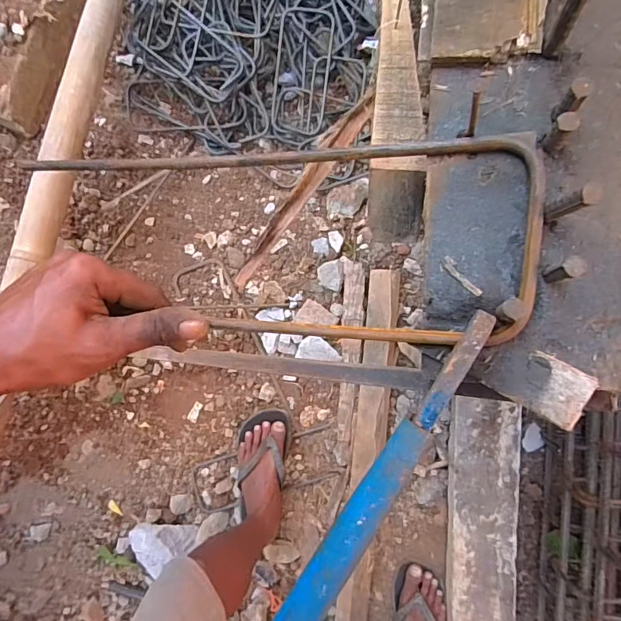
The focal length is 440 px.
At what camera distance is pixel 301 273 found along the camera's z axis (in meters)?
1.041

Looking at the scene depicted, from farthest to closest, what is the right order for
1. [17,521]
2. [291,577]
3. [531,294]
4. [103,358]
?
[291,577] → [17,521] → [103,358] → [531,294]

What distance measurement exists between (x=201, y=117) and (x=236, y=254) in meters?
0.335

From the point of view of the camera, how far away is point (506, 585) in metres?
0.888

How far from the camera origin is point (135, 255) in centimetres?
104.4

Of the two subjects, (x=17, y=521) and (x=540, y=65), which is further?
(x=17, y=521)

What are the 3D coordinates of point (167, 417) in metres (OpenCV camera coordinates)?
(-0.333, 0.250, 1.036)

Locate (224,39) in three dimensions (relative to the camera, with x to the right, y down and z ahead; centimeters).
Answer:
(-19.1, -60.7, 99.3)

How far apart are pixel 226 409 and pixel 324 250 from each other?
0.436 meters

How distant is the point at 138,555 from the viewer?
3.132ft

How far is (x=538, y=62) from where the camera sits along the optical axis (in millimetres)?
252

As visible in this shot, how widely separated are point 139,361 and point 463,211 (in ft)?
2.992

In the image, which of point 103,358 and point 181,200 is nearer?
point 103,358

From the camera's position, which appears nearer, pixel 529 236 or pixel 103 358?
pixel 529 236

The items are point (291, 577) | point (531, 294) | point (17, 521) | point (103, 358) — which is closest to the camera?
point (531, 294)

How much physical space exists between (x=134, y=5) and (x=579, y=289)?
3.976 feet

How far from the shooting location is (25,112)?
95.2 cm

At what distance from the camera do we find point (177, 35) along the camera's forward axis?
1007mm

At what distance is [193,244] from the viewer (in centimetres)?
105.2

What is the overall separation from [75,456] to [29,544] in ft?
0.639

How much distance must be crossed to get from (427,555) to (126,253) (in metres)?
0.969

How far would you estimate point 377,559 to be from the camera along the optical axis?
100.8 cm

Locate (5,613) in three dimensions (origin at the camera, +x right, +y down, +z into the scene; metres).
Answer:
(-0.615, 0.612, 0.897)
